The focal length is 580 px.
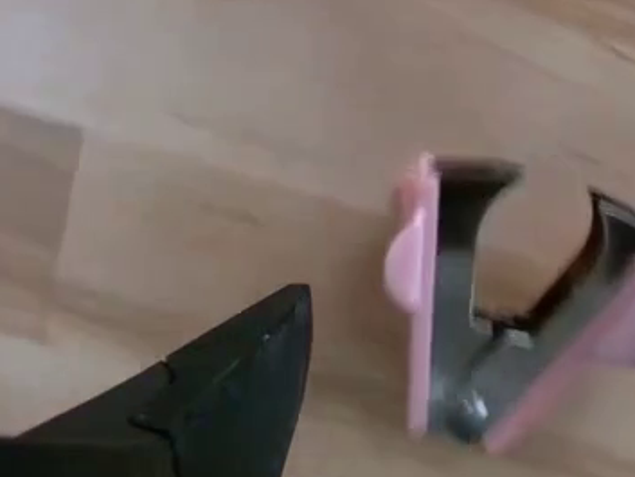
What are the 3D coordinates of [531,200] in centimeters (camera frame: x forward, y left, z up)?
(11.4, -4.4, 0.8)

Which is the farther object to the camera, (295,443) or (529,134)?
(295,443)

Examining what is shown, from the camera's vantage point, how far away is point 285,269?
12.4cm

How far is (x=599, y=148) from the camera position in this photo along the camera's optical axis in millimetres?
110

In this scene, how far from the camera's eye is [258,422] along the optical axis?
84mm

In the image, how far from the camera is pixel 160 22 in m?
0.115

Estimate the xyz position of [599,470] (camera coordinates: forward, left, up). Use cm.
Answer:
(12.6, -6.4, -5.3)

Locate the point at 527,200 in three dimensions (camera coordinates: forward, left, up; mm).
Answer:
(114, -43, 8)

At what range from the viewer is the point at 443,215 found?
9.8cm

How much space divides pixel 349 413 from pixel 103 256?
0.060m

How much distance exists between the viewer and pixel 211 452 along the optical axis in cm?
7.2

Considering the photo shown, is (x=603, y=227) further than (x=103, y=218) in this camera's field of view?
No

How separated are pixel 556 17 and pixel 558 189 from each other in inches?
1.34

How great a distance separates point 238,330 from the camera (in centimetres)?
8.9

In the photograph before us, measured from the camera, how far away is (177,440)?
64mm

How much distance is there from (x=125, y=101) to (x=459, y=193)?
6.7 cm

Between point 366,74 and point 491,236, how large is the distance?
41mm

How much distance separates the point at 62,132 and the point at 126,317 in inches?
1.53

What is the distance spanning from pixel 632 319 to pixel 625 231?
1.6 cm

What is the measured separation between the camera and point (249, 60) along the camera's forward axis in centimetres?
11.5

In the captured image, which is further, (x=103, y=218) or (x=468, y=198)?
(x=103, y=218)
